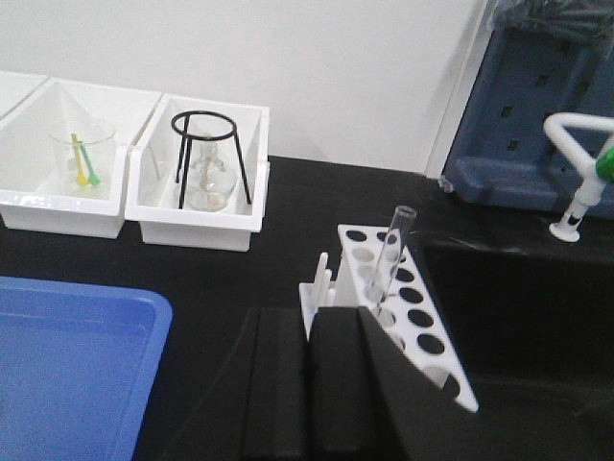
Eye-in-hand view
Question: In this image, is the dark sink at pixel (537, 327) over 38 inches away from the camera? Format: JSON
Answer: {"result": false}

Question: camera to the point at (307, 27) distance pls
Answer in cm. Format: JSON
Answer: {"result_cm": 70.8}

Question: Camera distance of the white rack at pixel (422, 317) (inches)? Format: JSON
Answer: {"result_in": 16.5}

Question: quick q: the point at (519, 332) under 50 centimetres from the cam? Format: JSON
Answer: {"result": false}

